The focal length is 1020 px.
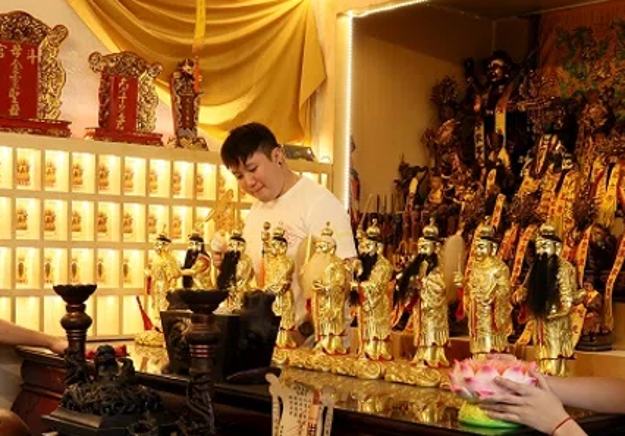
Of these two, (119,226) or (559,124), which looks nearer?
(119,226)

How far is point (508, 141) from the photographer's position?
5.88 m

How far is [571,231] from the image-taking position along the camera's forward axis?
514cm

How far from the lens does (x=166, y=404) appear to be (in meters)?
2.54

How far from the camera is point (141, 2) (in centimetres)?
494

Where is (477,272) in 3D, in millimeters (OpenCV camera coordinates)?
(358, 120, 2231)

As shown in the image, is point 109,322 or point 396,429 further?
point 109,322

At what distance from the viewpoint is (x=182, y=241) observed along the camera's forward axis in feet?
15.7

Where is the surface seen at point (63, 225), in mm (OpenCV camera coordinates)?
(-1068, 32, 4344)

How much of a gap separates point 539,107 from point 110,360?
3.88m

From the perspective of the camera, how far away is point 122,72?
469 centimetres

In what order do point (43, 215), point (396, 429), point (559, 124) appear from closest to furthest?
point (396, 429)
point (43, 215)
point (559, 124)

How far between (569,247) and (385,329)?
2.81 meters

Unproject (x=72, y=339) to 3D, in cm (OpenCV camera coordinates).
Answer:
(-61, 31, 254)

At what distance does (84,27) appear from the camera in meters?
4.80

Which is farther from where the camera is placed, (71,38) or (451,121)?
(451,121)

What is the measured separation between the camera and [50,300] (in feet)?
14.2

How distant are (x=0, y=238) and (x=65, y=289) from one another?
5.92ft

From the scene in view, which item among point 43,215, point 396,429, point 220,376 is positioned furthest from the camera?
point 43,215

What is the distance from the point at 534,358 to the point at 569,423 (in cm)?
64

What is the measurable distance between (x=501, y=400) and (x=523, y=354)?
1004mm

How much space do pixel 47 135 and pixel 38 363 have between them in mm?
1160

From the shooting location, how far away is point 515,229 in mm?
5365
